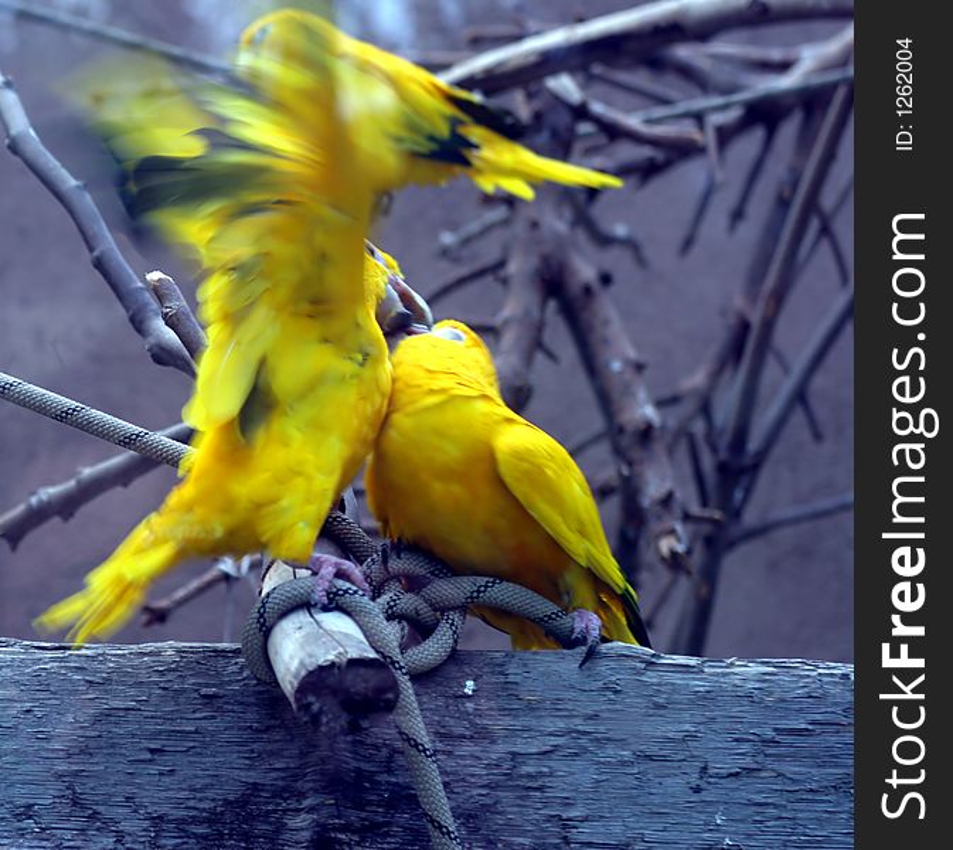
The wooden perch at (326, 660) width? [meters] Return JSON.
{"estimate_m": 0.042}
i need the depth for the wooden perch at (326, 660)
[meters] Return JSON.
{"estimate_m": 0.768}
